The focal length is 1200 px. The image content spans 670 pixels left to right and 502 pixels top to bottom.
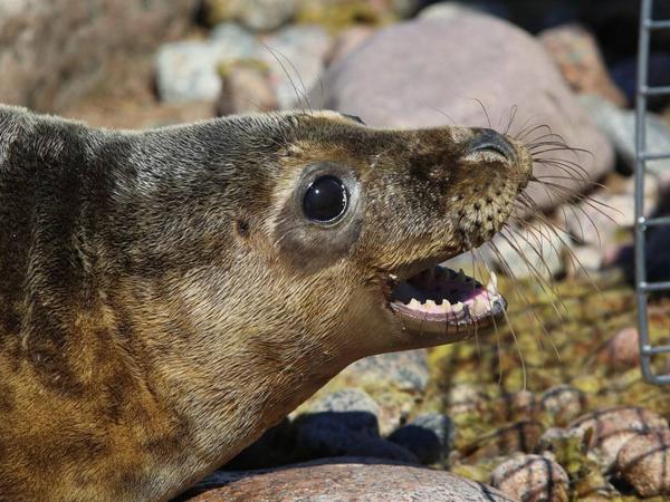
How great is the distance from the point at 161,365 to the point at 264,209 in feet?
2.06

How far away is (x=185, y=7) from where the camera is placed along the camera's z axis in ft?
38.3

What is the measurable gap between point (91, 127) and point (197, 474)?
1313 millimetres

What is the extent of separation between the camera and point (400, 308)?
409 centimetres

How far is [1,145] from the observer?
4.09 m

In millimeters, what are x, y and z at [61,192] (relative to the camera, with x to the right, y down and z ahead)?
(-919, -197, 4027)

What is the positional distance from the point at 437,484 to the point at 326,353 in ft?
2.21

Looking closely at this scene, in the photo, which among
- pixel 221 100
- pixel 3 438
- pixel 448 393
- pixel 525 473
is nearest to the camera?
pixel 3 438

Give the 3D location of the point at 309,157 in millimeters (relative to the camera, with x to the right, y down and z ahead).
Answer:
(-86, -320, 4101)

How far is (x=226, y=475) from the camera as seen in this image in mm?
4650

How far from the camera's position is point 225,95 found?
10191mm

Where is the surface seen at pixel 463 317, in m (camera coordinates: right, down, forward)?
(0.44, 0.23, 4.13)

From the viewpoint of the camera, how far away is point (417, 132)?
420 centimetres

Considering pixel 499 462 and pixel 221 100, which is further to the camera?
pixel 221 100

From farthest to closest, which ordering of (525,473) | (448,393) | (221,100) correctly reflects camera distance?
1. (221,100)
2. (448,393)
3. (525,473)

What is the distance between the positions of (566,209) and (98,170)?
15.8ft

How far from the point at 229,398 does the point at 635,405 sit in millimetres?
2540

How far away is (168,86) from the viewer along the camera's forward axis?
432 inches

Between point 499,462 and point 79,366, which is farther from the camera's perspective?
point 499,462

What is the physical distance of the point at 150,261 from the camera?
157 inches

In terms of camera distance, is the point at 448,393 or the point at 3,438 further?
the point at 448,393

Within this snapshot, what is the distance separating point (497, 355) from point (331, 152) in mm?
2892

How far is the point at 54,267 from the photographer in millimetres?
3929
